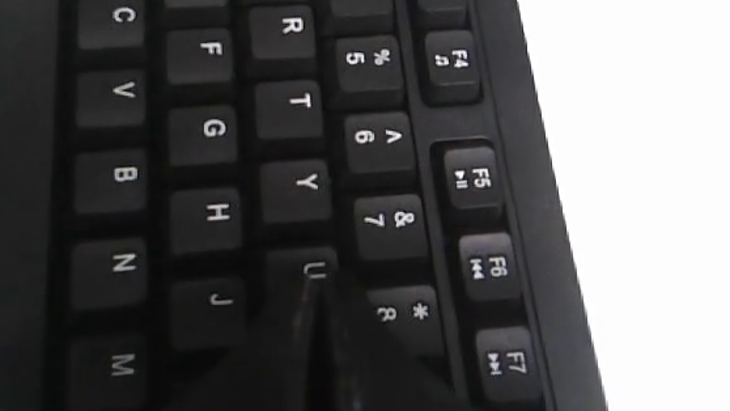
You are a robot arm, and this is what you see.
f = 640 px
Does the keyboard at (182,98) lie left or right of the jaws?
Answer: Left.
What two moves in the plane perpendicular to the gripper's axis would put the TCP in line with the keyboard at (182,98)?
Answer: 3.0 cm left, 3.9 cm up.
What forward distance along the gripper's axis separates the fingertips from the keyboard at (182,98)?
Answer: 4.0 cm.
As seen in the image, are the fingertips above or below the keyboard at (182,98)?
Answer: Below.
